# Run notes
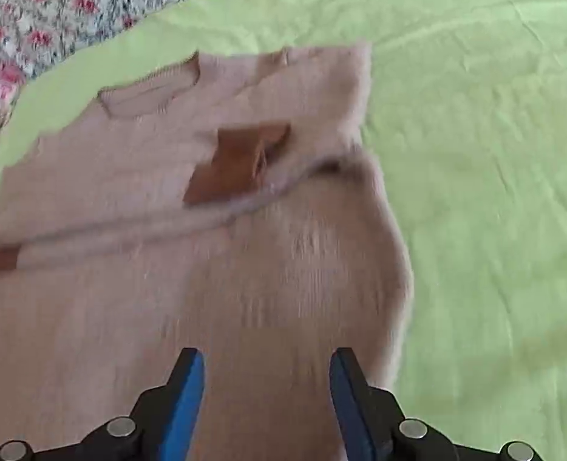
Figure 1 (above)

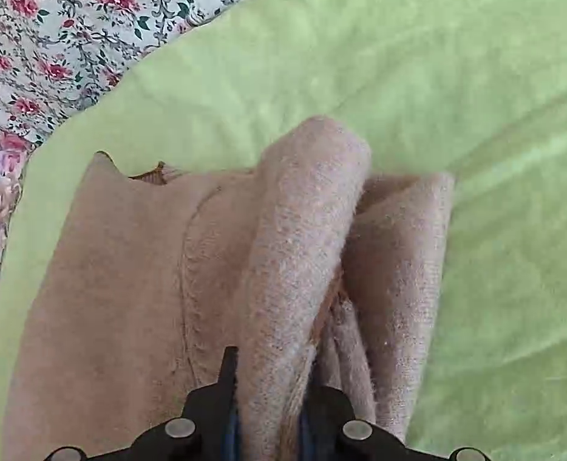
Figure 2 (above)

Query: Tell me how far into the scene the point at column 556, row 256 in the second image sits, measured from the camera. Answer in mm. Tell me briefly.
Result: About 105 mm from the camera.
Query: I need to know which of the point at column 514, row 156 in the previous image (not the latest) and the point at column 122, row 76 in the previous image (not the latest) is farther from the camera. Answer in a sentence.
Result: The point at column 122, row 76 in the previous image (not the latest) is further away.
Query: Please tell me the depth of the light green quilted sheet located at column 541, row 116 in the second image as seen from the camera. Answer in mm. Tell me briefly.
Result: Looks like 124 mm.
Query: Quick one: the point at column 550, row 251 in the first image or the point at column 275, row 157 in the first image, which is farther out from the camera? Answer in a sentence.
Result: I'd go with the point at column 275, row 157 in the first image.
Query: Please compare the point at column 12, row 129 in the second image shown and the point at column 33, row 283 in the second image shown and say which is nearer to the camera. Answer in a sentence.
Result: The point at column 33, row 283 in the second image shown is closer to the camera.
